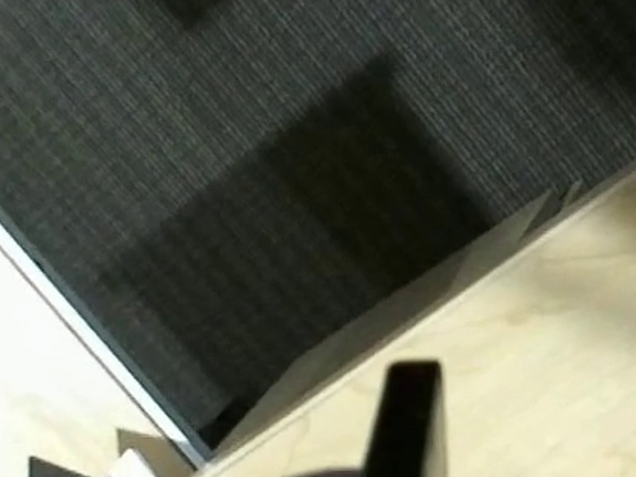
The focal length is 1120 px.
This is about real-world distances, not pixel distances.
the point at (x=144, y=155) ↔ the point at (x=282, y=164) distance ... 0.6 feet.
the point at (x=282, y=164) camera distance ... 4.5 feet.
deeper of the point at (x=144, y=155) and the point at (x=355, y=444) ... The point at (x=144, y=155).
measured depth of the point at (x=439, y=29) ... 4.0 feet.
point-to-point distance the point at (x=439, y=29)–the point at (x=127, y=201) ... 1.5 feet.
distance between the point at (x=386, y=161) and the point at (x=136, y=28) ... 1.1 feet.
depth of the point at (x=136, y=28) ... 4.5 feet.
